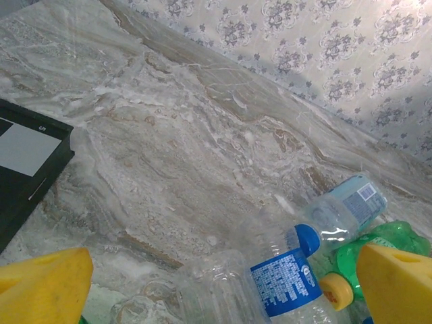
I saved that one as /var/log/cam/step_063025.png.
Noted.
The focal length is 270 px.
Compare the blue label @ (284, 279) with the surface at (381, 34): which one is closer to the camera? The blue label @ (284, 279).
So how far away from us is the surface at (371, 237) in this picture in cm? Approximately 29 cm.
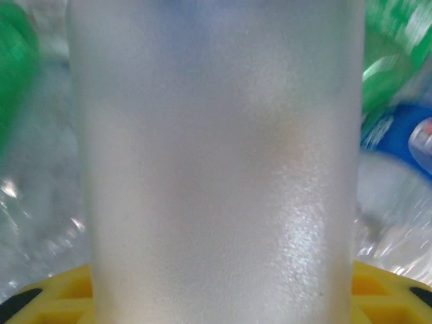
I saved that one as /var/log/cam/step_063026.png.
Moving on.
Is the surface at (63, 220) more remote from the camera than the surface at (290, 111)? Yes.
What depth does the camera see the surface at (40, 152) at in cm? Approximately 16 cm.
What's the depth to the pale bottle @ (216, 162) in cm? Approximately 5 cm.
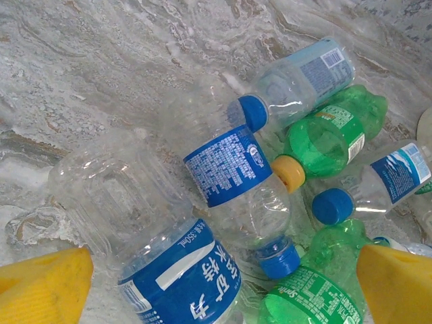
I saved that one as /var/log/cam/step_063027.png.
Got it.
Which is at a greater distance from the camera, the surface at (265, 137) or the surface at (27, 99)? The surface at (265, 137).
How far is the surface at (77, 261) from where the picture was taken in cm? Approximately 9 cm.
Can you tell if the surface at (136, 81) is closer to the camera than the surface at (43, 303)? No.
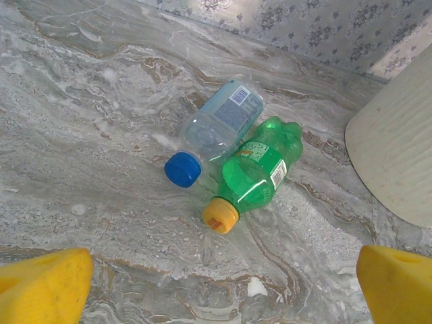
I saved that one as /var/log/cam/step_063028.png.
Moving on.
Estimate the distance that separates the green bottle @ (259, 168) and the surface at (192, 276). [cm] Approximately 12 cm.
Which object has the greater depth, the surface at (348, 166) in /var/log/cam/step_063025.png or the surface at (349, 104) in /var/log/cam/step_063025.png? The surface at (349, 104) in /var/log/cam/step_063025.png.
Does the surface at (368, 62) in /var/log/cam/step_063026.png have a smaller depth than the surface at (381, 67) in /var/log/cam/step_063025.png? Yes.
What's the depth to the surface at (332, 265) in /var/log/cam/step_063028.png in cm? Approximately 30 cm.
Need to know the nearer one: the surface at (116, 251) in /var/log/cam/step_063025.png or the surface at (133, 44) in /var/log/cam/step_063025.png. The surface at (116, 251) in /var/log/cam/step_063025.png.
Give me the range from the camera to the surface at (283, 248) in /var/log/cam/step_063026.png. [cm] Approximately 6 cm.
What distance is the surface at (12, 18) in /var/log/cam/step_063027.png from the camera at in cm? Approximately 20 cm.
